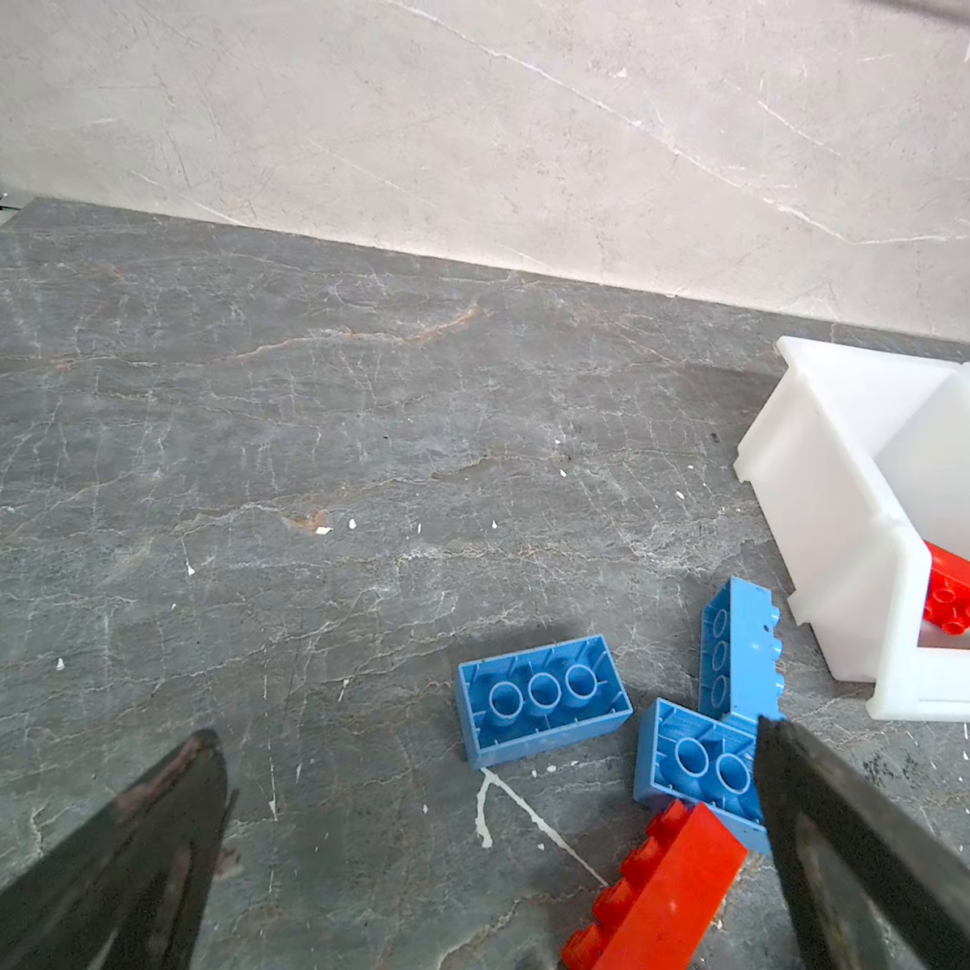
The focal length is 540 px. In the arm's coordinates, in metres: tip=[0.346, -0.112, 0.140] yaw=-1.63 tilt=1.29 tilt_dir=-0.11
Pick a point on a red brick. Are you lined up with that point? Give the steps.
Red brick: pixel (663, 898)
Where the gripper would land if it went straight down: (427, 920)
Error right in the image ≈ 0.070 m
Error up in the image ≈ 0.001 m
Image right, in the arm's axes = (cos(yaw), sin(yaw)) = (cos(-1.63), sin(-1.63)) = (-0.059, -0.998)
Image up, in the arm's axes = (-sin(yaw), cos(yaw)) = (0.998, -0.059)
Move = error right × image right + error up × image up = 0.070 × (-0.059, -0.998) + 0.001 × (0.998, -0.059) = (-0.003, -0.070) m
New position = tip + move = (0.346, -0.112) + (-0.003, -0.070) = (0.343, -0.182) m
Length of the move = √((-0.003)² + (-0.070)²) = 0.070 m
Lined up (within 0.02 m)? 0.070 ≥ 0.02, so no
